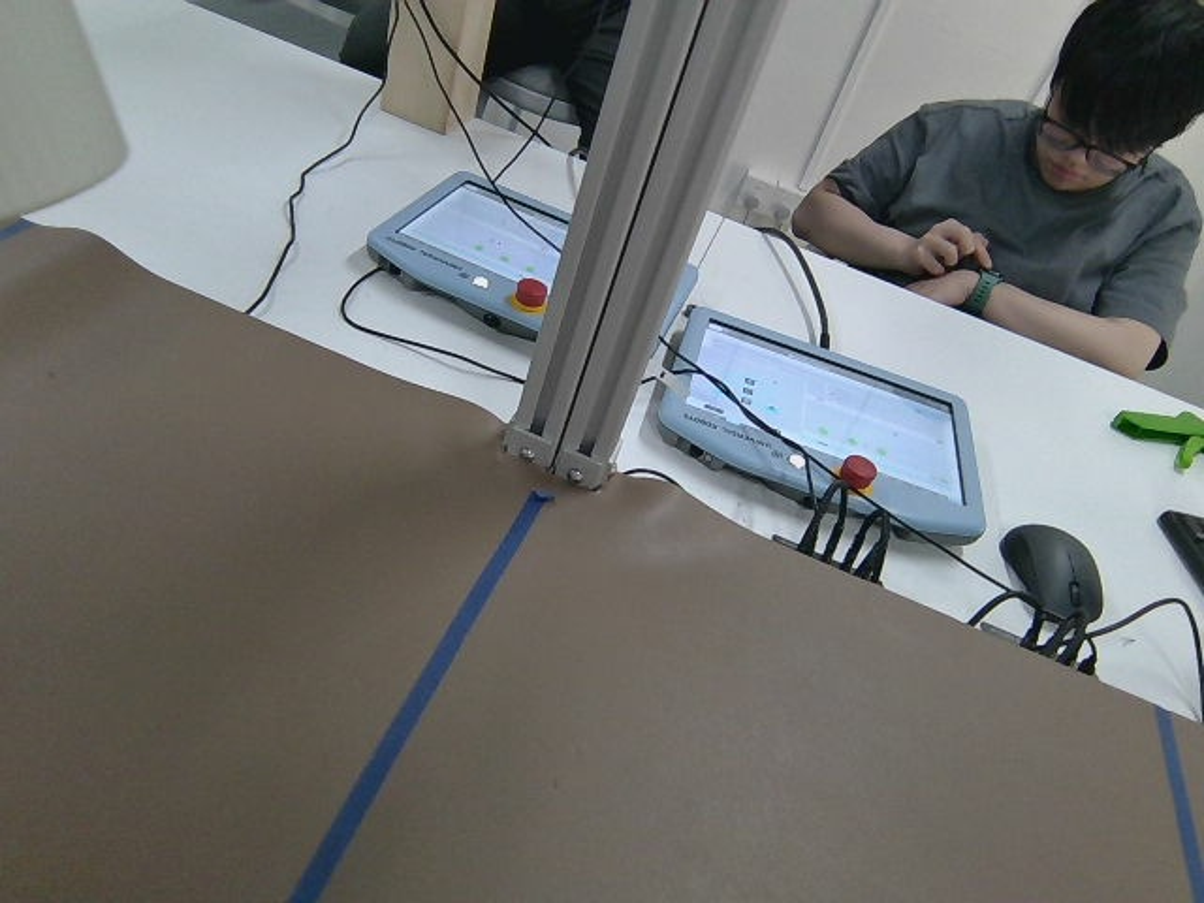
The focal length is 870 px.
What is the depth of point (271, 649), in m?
0.403
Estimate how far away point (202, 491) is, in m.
0.459
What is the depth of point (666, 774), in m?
0.410
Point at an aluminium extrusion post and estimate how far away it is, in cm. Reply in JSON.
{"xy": [687, 64], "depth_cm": 37.9}
